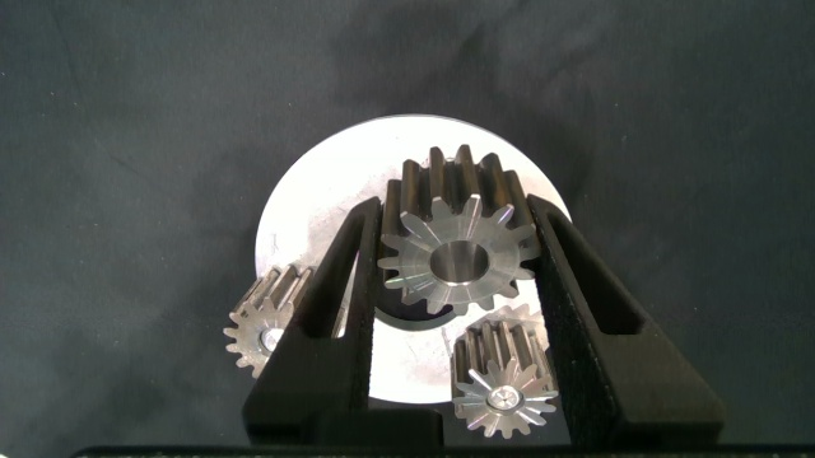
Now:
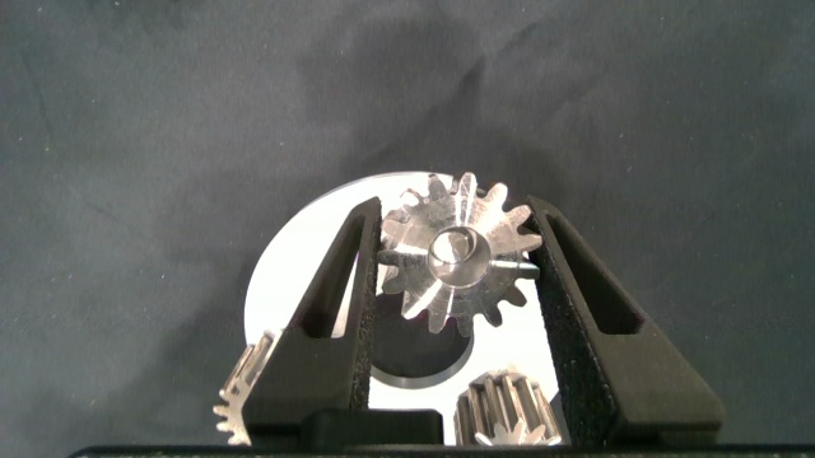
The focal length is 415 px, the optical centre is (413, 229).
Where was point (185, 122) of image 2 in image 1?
[200, 81]
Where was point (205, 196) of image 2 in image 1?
[218, 153]
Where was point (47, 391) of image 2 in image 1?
[76, 330]
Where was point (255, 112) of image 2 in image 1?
[265, 73]
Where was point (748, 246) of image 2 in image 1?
[740, 219]
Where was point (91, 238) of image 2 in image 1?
[114, 189]
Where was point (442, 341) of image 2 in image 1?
hidden
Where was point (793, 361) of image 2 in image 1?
[781, 336]
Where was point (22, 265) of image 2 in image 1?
[54, 212]
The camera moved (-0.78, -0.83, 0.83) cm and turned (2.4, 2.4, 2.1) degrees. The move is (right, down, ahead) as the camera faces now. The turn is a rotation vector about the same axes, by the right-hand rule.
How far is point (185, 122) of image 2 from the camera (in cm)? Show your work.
Match in image 1: (200, 81)
Lens distortion: small
With the camera's turn undone = (200, 81) rotated by (-2.4, -2.4, -2.1) degrees = (176, 105)
Disparity in y = 105 - 122 = -17 px
Pixels from centre = 105 - 229 = -124 px
Depth = (focal length * move down - pixels from centre * move ahead) / disparity = (415 * (-0.83) - (-124) * 0.83) / (-17) = (-344.45 - (-102.92)) / (-17) = -241.53 / (-17) = 14.2 cm
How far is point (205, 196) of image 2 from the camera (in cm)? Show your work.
Match in image 1: (218, 153)
Lens distortion: small
With the camera's turn undone = (218, 153) rotated by (-2.4, -2.4, -2.1) degrees = (195, 177)
Disparity in y = 177 - 196 = -19 px
Pixels from centre = 177 - 229 = -52 px
Depth = (focal length * move down - pixels from centre * move ahead) / disparity = (415 * (-0.83) - (-52) * 0.83) / (-19) = (-344.45 - (-43.16)) / (-19) = -301.29 / (-19) = 15.9 cm
